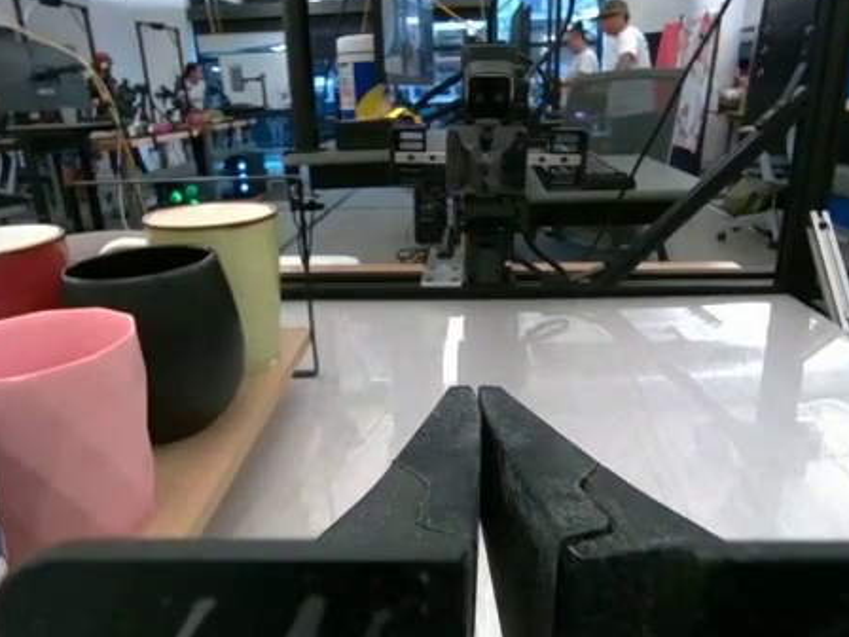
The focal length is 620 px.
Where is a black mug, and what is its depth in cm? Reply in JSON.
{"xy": [160, 283], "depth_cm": 34.2}
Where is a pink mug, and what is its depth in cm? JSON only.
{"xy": [46, 400], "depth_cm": 25.0}
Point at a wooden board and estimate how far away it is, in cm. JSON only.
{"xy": [198, 463], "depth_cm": 35.5}
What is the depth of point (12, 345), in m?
0.301
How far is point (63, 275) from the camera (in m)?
0.346
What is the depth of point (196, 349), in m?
0.362
